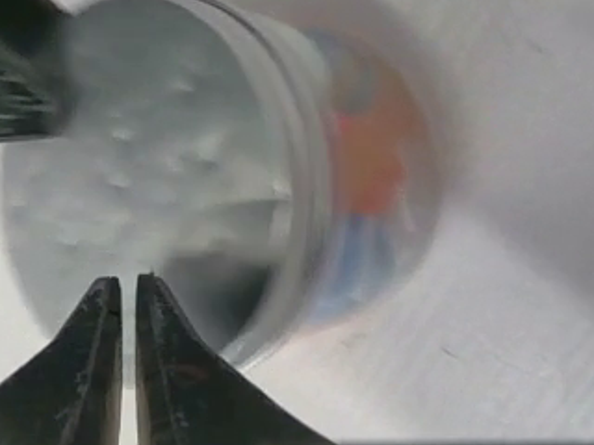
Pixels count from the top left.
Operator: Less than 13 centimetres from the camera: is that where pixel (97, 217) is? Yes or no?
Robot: No
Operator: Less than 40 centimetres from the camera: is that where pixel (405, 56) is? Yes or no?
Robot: Yes
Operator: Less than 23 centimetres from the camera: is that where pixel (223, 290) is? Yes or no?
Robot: Yes
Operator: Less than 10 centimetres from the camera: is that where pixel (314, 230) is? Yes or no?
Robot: No
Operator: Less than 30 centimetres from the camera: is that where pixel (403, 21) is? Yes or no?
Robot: Yes
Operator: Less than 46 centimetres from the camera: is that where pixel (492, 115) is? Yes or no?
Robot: Yes
